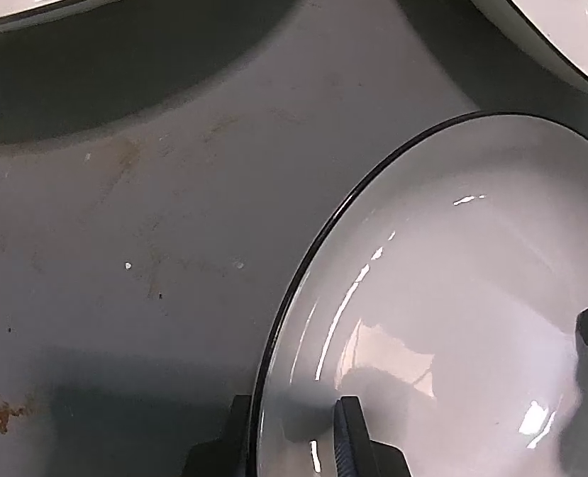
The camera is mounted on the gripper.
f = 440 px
- Let me know how far beyond the surface at (2, 265) the surface at (548, 191) sits along the viewing direction. Round it.
- 1 inch
- How far from the camera would you say the surface at (11, 469) is? Round it.
- 4 inches
- distance from camera to the surface at (387, 276)? Round it.
- 5 inches
- I want to know how far the surface at (212, 96) is from the camera. Round it.
- 4 inches
- In this picture, how far from the camera is the surface at (394, 229)? Round it.
- 5 inches
